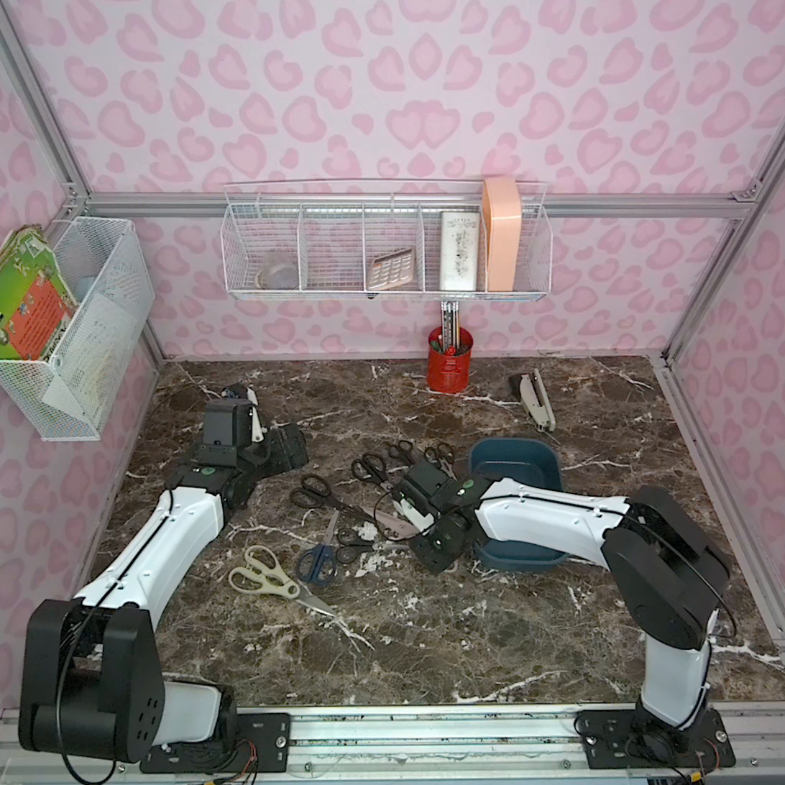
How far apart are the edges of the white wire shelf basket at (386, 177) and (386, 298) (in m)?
0.234
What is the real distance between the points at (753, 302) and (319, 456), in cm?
87.9
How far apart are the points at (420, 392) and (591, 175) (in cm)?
52.4
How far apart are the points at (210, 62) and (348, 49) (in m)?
0.211
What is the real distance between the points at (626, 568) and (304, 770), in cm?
53.8
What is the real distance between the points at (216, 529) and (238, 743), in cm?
35.0
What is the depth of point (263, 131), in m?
0.896
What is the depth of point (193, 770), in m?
0.727
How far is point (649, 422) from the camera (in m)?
1.113
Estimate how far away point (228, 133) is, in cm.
89.6
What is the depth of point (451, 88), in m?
0.849
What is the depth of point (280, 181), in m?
0.958
